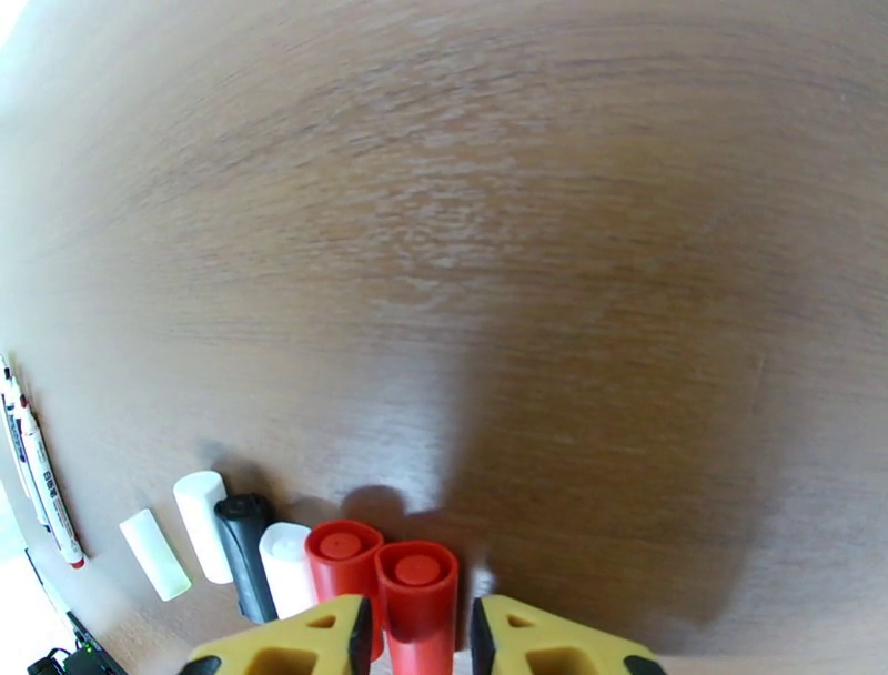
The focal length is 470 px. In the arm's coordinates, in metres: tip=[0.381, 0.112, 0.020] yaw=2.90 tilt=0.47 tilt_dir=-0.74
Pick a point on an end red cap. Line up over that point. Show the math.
End red cap: pixel (416, 594)
Spot straight below the gripper: (444, 603)
Offset right in the image ~ -0.003 m
Offset up in the image ~ 0.008 m
Image right, in the arm's axes = (cos(yaw), sin(yaw)) = (cos(2.90), sin(2.90)) = (-0.971, 0.239)
Image up, in the arm's axes = (-sin(yaw), cos(yaw)) = (-0.239, -0.971)
Move = offset right * image right + offset up * image up = -0.003 * (-0.971, 0.239) + 0.008 * (-0.239, -0.971) = (0.001, -0.008) m
Target = tip + move = (0.381, 0.112) + (0.001, -0.008) = (0.382, 0.104) m
Length of the move = sqrt(0.001**2 + (-0.008)**2) = 0.008 m
Lined up to begin with (within 0.02 m)? 0.008 < 0.02, so yes
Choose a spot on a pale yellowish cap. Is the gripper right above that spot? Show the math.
Pale yellowish cap: pixel (155, 555)
Spot straight below the gripper: (444, 603)
Offset right in the image ~ -0.125 m
Offset up in the image ~ -0.039 m, after correcting for the viewing angle (in raw pixels, the point is above the landing spot)
Image right, in the arm's axes = (cos(yaw), sin(yaw)) = (cos(2.90), sin(2.90)) = (-0.971, 0.239)
Image up, in the arm's axes = (-sin(yaw), cos(yaw)) = (-0.239, -0.971)
Move = offset right * image right + offset up * image up = -0.125 * (-0.971, 0.239) + (-0.039) * (-0.239, -0.971) = (0.131, 0.008) m
Target = tip + move = (0.381, 0.112) + (0.131, 0.008) = (0.512, 0.120) m
Length of the move = sqrt(0.131**2 + 0.008**2) = 0.131 m
Lined up (within 0.02 m)? 0.131 >= 0.02, so no
